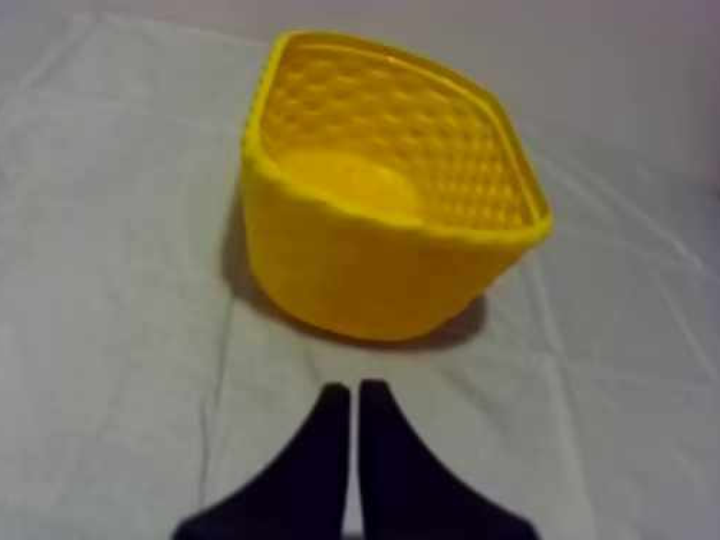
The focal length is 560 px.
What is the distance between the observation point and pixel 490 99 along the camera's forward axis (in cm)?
40.7

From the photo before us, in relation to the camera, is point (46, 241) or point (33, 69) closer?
point (46, 241)

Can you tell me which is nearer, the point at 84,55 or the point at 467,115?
the point at 467,115

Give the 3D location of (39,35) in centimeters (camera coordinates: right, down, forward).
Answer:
(-35.0, -25.5, 49.7)

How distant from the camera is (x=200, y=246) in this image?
0.363 metres

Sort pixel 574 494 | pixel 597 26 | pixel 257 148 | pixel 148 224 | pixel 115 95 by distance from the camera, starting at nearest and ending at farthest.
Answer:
1. pixel 257 148
2. pixel 574 494
3. pixel 148 224
4. pixel 115 95
5. pixel 597 26

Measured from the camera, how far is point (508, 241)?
284 millimetres

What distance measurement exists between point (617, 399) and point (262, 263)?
270 millimetres

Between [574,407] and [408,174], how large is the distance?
0.230 meters

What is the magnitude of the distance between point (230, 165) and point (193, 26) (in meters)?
0.266

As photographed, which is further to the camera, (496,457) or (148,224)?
(148,224)

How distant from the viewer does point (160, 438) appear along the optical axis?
0.859ft

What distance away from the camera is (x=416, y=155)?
455 mm

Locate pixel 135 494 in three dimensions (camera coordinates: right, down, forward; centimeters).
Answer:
(-10.8, 10.7, 23.7)

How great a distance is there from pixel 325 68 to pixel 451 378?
246 mm

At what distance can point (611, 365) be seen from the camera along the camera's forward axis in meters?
0.397

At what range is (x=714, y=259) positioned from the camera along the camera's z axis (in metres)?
0.585

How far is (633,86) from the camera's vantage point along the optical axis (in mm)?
641

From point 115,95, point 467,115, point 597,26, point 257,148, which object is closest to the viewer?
point 257,148

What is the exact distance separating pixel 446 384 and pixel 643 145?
0.553 metres

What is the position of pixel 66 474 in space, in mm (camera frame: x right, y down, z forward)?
(-143, 99, 231)

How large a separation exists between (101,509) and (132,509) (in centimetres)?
1.6

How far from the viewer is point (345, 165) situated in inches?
17.99
